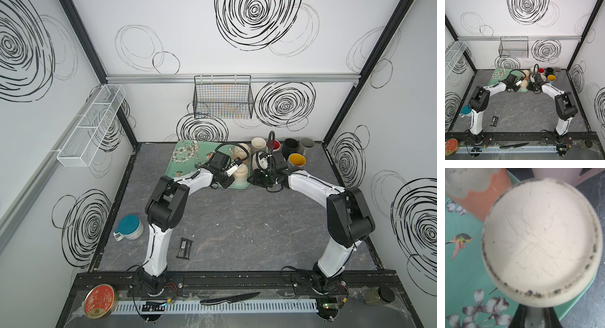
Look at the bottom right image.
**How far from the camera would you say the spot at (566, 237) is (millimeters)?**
49

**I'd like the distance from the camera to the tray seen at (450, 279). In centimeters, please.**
17.4

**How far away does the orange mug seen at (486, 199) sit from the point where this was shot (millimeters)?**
129

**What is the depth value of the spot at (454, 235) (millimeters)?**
191

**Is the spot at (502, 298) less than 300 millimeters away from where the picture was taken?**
yes

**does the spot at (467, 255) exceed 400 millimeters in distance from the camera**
no

